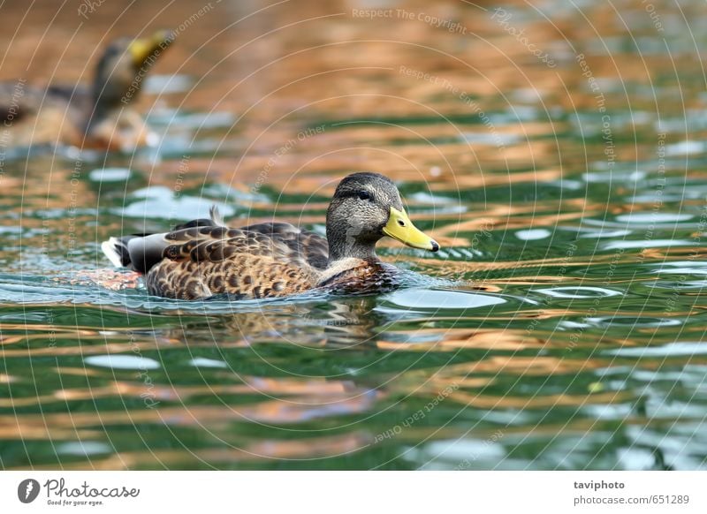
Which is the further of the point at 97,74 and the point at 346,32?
the point at 346,32

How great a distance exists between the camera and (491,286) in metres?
11.0

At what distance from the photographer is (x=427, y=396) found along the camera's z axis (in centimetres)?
810

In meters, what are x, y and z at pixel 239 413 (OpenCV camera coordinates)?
(-0.79, 1.08, 7.91)

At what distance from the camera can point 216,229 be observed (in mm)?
11242

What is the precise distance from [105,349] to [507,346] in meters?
3.28

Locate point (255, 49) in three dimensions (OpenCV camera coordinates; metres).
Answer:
(-2.10, -4.46, 24.62)

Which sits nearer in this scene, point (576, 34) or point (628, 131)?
point (628, 131)

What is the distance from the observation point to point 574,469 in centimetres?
702

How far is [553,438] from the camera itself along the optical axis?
7320 millimetres

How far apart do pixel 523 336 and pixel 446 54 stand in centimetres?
1495

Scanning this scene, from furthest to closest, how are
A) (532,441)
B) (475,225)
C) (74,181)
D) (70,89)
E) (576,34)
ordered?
(576,34)
(70,89)
(74,181)
(475,225)
(532,441)

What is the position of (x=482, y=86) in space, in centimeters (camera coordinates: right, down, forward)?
(233, -310, 2075)

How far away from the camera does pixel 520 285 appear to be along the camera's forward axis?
10.9 m

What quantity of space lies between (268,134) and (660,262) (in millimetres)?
8672

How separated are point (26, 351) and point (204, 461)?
2.96 m

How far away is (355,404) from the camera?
800 cm

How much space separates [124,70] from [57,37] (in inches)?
312

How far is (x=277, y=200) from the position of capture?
15000mm

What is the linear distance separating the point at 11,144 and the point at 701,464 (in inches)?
558

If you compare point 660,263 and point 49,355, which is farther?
point 660,263

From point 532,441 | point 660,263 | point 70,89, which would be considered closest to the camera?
point 532,441

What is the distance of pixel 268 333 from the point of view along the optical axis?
31.5 ft
